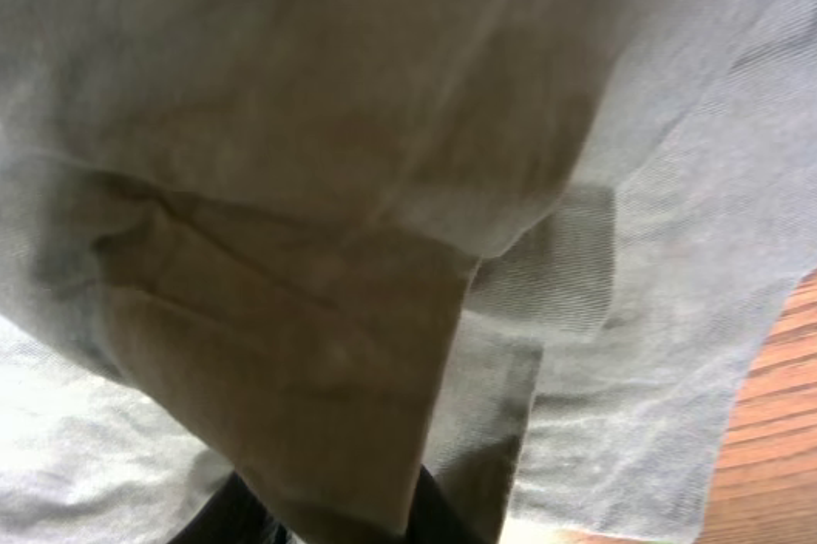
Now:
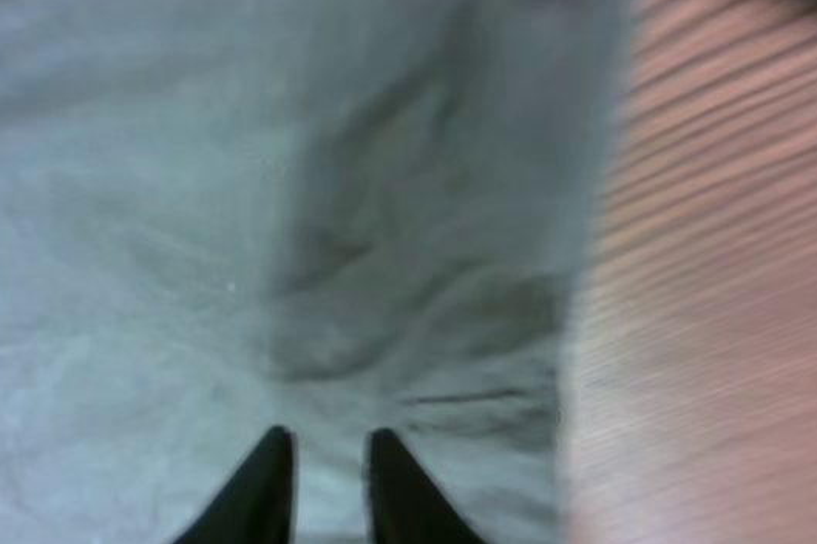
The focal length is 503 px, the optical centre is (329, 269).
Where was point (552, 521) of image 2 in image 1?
out of view
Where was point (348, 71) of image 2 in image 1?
out of view
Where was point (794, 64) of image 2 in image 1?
out of view
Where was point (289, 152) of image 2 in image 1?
out of view
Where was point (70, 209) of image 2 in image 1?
out of view
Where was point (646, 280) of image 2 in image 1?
out of view
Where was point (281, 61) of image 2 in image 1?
out of view
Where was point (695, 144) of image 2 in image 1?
out of view
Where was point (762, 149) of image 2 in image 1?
out of view
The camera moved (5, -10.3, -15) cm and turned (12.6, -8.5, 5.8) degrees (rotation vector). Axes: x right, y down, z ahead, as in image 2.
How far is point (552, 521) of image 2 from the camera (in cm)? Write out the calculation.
Same point in image 1: out of view, so can't triangulate
Depth by eye ≈ 22.7 cm
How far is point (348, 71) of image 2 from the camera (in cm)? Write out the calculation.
Same point in image 1: out of view, so can't triangulate
Depth by eye ≈ 15.6 cm
